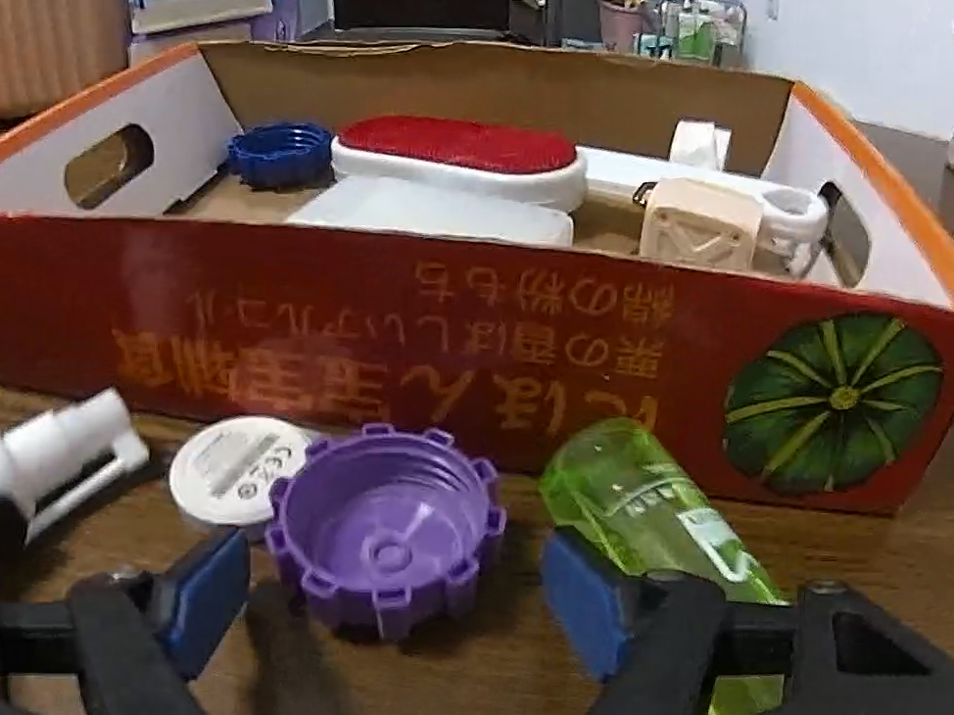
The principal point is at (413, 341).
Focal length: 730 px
Q1. Using a camera-centered coordinate system with x right, y down, z forward, where is the white round lid, in meters?
A1. -0.042, 0.026, 0.186

Q2. I need the 3D location of the green bottle in the camera's coordinate frame (x right, y down, z forward). What is it in meters?
A2. 0.052, 0.031, 0.142

